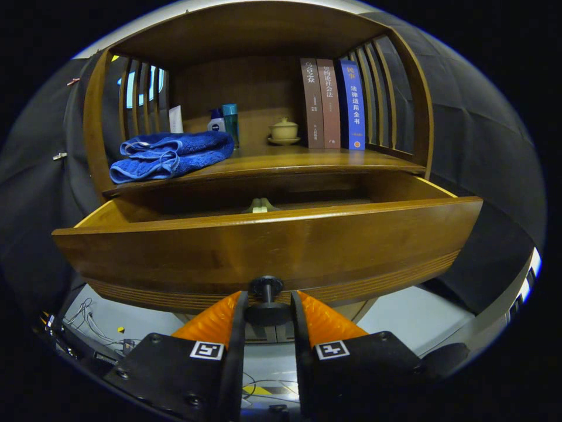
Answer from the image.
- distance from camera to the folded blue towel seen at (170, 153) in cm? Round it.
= 21
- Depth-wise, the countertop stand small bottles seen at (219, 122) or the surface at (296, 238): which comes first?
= surface at (296, 238)
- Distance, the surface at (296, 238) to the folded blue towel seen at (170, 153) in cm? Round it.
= 21
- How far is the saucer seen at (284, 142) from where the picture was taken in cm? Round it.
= 45
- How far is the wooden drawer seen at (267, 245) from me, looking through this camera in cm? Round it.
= 13
